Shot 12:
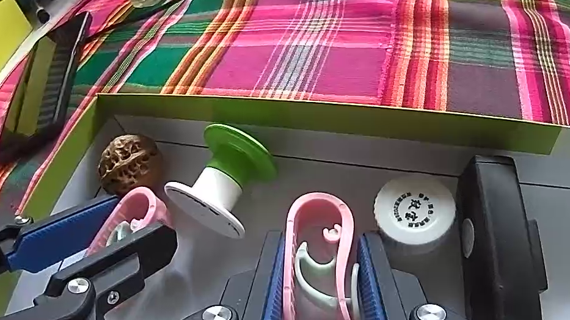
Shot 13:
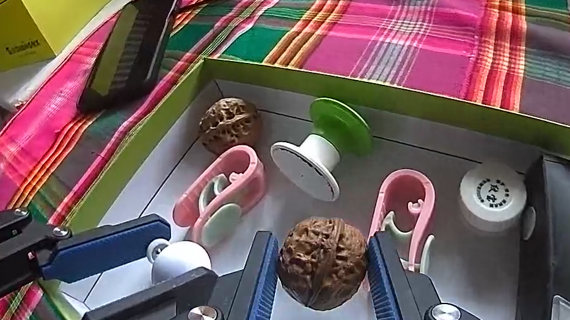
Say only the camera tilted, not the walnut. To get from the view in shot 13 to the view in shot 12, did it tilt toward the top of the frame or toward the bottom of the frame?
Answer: toward the bottom of the frame
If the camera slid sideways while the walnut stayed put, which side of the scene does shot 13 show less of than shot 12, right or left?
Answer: right
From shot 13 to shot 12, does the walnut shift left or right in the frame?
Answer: left
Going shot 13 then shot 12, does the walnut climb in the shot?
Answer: yes
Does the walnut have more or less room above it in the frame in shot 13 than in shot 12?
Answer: more
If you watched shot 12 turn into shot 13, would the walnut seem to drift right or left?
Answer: right
